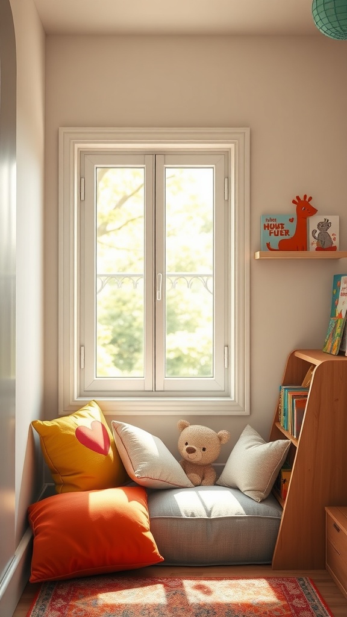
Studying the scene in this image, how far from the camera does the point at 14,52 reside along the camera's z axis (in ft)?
7.04

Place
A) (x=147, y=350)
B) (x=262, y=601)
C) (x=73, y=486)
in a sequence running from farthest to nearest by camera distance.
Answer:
(x=147, y=350), (x=73, y=486), (x=262, y=601)

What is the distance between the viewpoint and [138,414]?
2.87 m

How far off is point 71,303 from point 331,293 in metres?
1.41

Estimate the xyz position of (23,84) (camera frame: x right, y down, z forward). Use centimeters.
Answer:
(-66, -99, 234)

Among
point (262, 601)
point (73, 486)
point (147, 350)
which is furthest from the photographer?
point (147, 350)

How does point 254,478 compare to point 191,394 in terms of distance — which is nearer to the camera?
point 254,478

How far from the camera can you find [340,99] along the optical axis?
2859 mm

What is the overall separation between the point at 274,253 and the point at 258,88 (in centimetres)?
92

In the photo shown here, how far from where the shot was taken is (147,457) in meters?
2.51

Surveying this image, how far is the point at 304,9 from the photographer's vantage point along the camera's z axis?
8.48ft

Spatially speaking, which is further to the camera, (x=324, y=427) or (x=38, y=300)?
(x=38, y=300)

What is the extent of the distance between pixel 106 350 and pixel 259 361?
2.81ft

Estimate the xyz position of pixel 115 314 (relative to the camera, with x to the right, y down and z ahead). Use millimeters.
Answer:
(-324, 36, 2977)

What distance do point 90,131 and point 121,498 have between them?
1860 millimetres

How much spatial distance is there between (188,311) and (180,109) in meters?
1.10

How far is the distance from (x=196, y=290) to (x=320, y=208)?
808mm

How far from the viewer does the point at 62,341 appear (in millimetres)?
2848

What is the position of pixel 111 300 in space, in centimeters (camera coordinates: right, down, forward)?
(-35, -5, 298)

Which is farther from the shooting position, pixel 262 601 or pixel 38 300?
pixel 38 300

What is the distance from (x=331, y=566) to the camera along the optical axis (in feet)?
7.41

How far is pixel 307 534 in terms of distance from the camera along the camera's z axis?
2.32 meters

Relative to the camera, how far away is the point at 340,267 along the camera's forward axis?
9.46 ft
